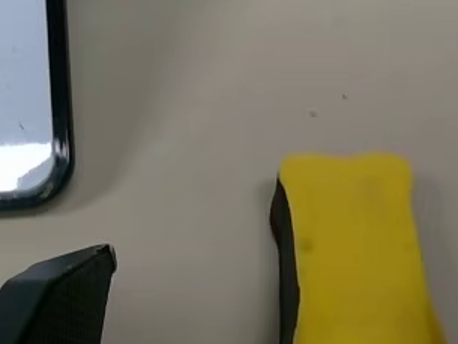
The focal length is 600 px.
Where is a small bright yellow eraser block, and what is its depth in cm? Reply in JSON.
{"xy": [367, 325], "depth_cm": 12.7}
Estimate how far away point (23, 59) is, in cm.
16.9
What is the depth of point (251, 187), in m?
0.177
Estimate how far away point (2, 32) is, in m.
0.169
